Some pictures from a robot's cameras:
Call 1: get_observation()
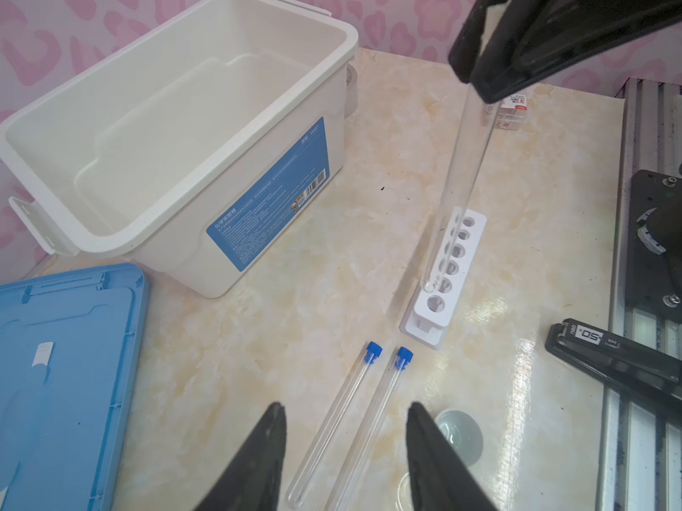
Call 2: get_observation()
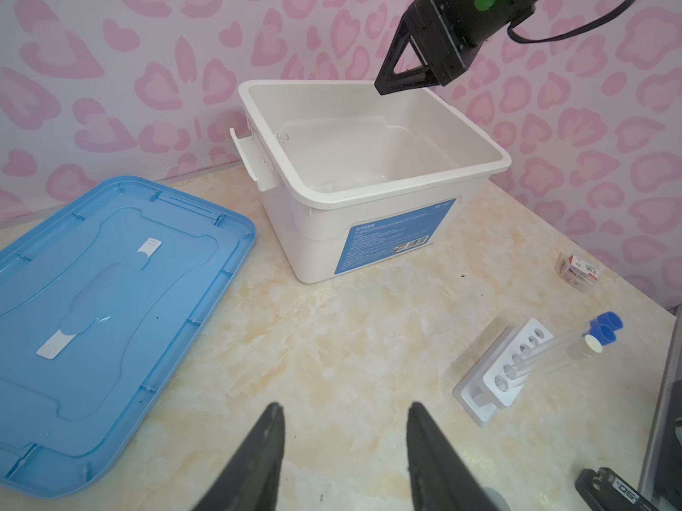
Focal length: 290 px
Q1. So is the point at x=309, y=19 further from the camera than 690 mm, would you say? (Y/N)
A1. N

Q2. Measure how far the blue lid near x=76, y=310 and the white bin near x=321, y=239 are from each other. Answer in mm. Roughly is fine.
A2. 284 mm

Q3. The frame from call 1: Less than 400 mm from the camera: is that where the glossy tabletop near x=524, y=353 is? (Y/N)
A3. Y

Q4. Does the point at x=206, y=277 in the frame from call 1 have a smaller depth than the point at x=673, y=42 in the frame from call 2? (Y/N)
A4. Y

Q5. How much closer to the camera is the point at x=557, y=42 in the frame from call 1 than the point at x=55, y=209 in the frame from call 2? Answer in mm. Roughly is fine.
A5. 324 mm

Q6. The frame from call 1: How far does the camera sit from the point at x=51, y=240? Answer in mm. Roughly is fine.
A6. 244 mm

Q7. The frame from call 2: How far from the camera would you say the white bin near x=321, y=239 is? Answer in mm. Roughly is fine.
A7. 324 mm

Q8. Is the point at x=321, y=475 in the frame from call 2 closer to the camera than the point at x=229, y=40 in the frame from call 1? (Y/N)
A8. Y

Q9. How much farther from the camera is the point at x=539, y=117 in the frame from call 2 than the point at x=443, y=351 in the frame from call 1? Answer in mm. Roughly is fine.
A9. 318 mm

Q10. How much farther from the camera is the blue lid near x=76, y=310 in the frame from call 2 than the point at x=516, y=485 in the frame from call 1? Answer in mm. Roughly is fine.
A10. 61 mm

